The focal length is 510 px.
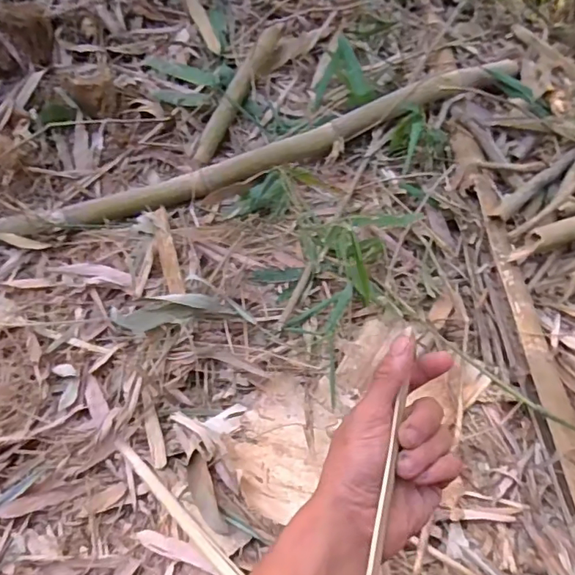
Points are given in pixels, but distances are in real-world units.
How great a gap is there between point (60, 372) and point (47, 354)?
5.0cm

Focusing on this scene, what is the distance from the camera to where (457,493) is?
761 millimetres

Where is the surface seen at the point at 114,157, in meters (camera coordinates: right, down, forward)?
(-0.456, -0.342, 1.350)

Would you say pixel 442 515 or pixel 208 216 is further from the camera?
pixel 208 216

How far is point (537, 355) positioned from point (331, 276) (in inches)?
16.39

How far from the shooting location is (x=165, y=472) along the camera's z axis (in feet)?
2.726

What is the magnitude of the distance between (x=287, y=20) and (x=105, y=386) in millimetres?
1255

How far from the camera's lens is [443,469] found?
1.093 feet

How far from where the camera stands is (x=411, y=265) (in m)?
1.119

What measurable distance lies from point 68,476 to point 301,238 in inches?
25.86

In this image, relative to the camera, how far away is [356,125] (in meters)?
1.304

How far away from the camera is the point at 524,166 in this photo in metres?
1.207

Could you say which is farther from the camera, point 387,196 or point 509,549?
point 387,196

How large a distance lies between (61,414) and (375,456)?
0.752 metres

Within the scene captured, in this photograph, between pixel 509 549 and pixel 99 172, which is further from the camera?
pixel 99 172

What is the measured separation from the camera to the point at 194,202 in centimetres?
122.1

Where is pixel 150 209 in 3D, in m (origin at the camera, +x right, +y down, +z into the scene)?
(-0.317, -0.181, 1.191)

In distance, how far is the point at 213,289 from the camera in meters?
1.017

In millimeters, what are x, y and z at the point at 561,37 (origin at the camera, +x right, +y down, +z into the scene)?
(947, -866, 1776)

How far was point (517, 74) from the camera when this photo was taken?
142.0cm

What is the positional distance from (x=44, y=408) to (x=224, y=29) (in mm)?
1202

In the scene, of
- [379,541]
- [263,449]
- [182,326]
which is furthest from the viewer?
[182,326]

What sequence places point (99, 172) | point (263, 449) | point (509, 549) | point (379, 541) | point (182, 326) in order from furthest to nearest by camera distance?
point (99, 172)
point (182, 326)
point (263, 449)
point (509, 549)
point (379, 541)
